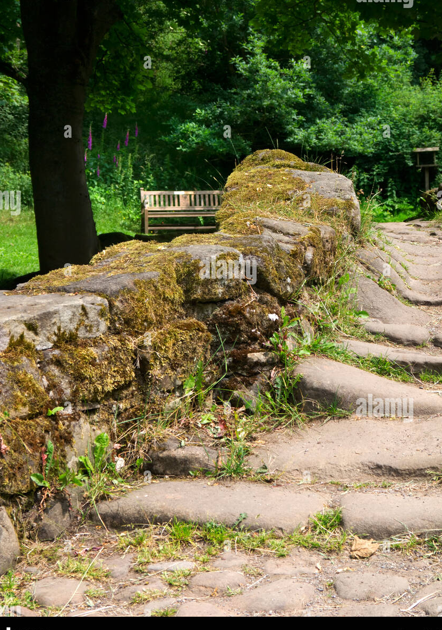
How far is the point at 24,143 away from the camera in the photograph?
1747 cm

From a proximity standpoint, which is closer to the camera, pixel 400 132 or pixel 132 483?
pixel 132 483

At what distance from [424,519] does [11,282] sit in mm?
6941

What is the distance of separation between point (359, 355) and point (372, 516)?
1.67 m

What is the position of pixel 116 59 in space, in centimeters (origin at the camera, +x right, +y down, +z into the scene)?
(-149, -363, 915)

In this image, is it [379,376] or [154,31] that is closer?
[379,376]

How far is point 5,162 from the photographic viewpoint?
56.6 feet

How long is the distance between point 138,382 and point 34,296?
0.69 metres

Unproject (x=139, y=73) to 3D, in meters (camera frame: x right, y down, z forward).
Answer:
(-1.23, -3.63, 9.68)

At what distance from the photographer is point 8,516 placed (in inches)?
104

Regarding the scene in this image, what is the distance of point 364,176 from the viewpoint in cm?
1490

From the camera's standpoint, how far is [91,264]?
428cm

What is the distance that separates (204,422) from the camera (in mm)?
3517

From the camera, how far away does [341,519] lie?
9.31 ft

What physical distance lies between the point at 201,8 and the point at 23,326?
706 cm

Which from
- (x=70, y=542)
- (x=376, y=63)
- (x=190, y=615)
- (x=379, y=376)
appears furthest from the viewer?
(x=376, y=63)

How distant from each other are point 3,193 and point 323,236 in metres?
11.8

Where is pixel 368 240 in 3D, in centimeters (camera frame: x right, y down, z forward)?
(151, -77, 660)

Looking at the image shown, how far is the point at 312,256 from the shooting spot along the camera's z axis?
4682 mm

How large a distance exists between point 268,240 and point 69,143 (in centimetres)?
366

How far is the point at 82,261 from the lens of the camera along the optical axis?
23.8 feet

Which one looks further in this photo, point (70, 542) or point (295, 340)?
point (295, 340)

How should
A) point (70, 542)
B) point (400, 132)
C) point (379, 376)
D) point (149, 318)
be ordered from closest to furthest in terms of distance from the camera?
1. point (70, 542)
2. point (149, 318)
3. point (379, 376)
4. point (400, 132)
